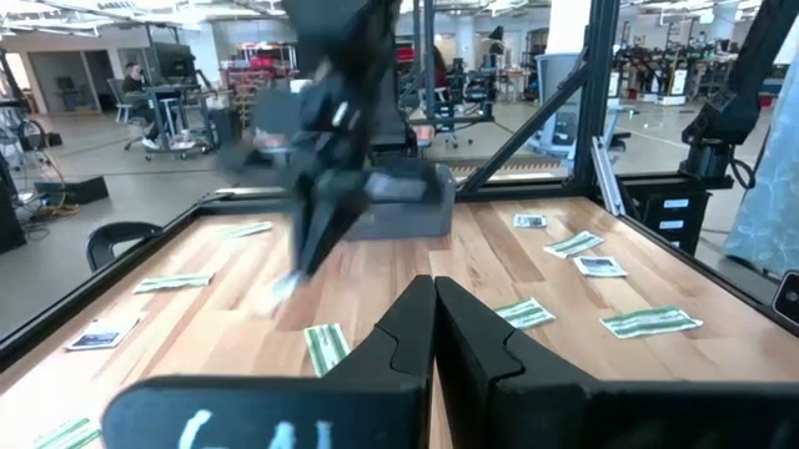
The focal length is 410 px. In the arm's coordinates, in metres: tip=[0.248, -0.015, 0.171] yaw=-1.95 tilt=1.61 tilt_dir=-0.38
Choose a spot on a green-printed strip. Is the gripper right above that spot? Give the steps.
Green-printed strip: pixel (662, 311)
Where the gripper would land: below the picture
Error right in the picture: about 0.250 m
Error up in the picture: about 0.273 m
Picture right, in the arm's axes = (cos(yaw), sin(yaw)) = (cos(-1.95), sin(-1.95)) = (-0.370, -0.929)
Picture up, in the arm's axes = (-sin(yaw), cos(yaw)) = (0.929, -0.370)
Move = error right * picture right + error up * picture up = 0.250 * (-0.370, -0.929) + 0.273 * (0.929, -0.370) = (0.161, -0.333) m
New position = tip + move = (0.248, -0.015) + (0.161, -0.333) = (0.409, -0.348) m
Distance to move = sqrt(0.161^2 + (-0.333)^2) = 0.370 m
Lined up (within 0.02 m)? 0.370 >= 0.02, so no
